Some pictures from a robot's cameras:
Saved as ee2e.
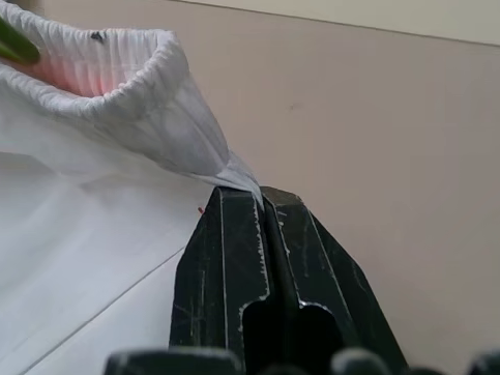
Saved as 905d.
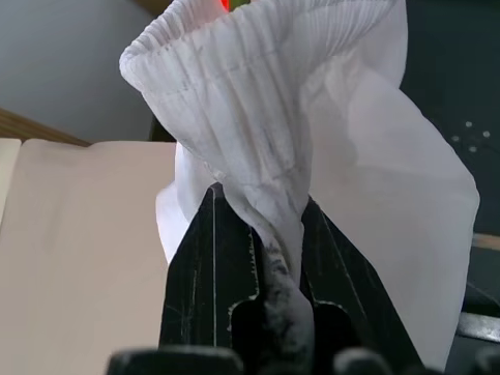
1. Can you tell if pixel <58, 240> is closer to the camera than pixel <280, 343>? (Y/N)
N
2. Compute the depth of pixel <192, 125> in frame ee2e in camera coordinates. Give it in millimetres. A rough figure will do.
78 millimeters
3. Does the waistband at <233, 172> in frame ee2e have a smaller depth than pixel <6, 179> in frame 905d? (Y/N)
Y
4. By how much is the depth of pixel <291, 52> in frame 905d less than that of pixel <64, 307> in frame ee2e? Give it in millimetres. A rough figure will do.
48 millimeters
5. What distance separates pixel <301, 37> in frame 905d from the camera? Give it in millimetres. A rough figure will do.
67 millimeters
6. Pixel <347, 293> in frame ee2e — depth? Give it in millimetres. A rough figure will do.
63 millimeters
